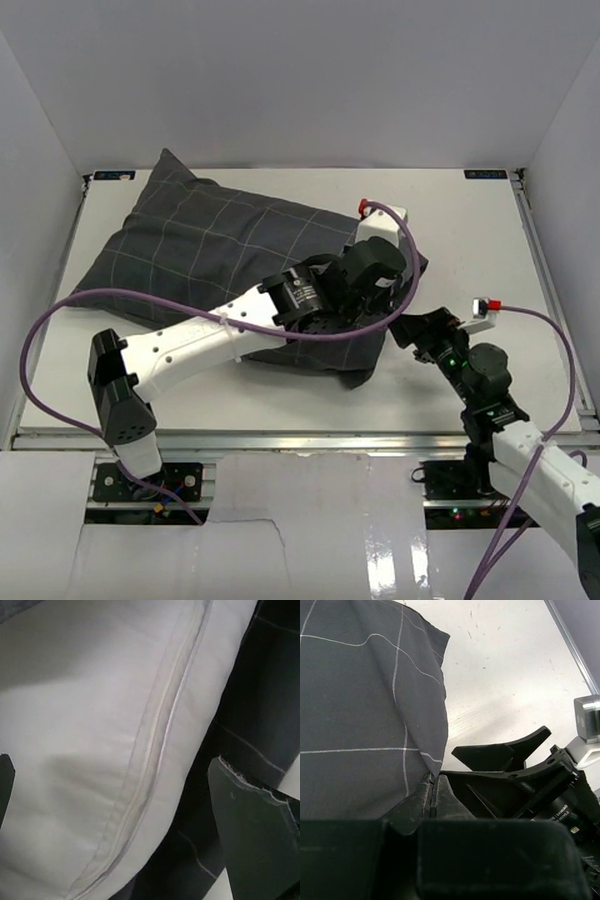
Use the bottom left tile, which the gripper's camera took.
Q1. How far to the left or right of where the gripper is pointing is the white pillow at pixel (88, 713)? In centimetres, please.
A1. left: 1.1 cm

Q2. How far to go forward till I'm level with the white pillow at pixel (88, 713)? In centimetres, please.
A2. 2.5 cm

